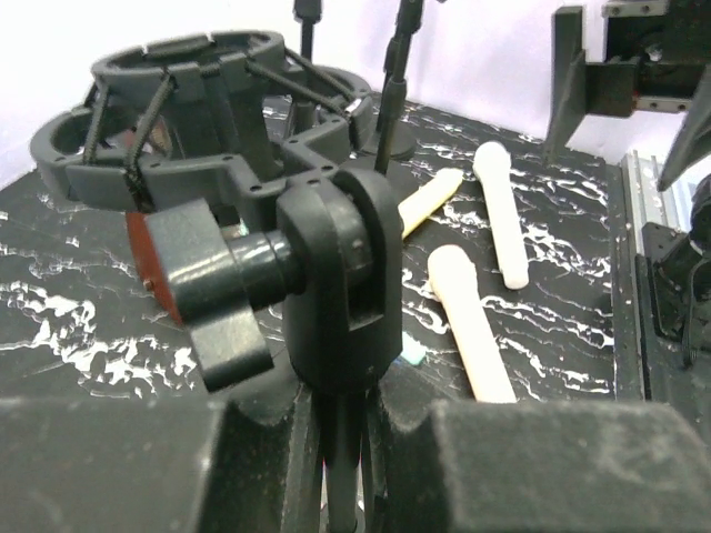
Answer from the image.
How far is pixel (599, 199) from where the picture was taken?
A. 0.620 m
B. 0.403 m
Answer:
A
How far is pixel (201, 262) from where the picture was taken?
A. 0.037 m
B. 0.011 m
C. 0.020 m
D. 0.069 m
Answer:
D
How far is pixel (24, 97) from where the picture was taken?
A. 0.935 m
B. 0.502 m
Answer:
B
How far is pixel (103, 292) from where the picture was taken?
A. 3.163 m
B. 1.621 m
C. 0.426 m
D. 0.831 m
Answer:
C
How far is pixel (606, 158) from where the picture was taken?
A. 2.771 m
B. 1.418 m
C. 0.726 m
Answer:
C
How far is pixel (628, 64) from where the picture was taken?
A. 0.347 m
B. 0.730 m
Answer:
A
